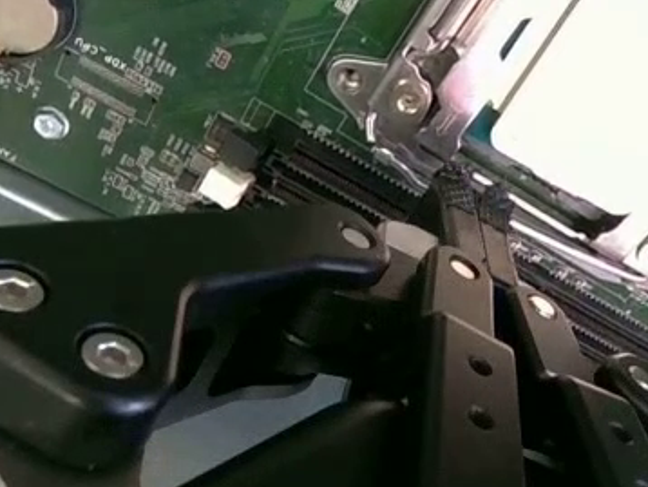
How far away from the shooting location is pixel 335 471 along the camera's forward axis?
7.5cm

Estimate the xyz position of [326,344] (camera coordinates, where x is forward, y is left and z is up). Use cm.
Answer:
(10.8, -0.1, -1.5)

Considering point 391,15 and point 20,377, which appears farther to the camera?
point 391,15

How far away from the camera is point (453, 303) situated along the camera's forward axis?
0.346ft

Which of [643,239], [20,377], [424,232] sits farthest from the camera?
[643,239]

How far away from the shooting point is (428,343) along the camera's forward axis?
0.092 metres

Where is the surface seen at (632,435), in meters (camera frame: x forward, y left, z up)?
(0.088, -0.040, -0.025)

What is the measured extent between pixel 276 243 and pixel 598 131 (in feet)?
0.262

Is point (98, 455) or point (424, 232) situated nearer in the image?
point (98, 455)

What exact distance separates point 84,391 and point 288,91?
0.340 ft

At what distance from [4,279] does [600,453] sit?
0.069m

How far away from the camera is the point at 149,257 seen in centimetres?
8.9

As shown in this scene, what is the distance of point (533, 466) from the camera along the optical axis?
0.290 feet

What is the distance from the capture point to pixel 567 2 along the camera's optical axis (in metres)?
0.134

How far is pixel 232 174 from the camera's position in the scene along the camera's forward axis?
0.507 feet

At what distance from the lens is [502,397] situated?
86 millimetres

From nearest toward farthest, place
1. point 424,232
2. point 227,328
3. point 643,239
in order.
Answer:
point 227,328 < point 424,232 < point 643,239

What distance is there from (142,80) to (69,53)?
0.016 metres

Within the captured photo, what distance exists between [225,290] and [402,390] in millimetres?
26

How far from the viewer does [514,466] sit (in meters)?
0.075

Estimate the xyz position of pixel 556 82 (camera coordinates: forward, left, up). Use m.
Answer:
(0.142, -0.047, 0.032)

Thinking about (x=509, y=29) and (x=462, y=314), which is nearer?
(x=462, y=314)
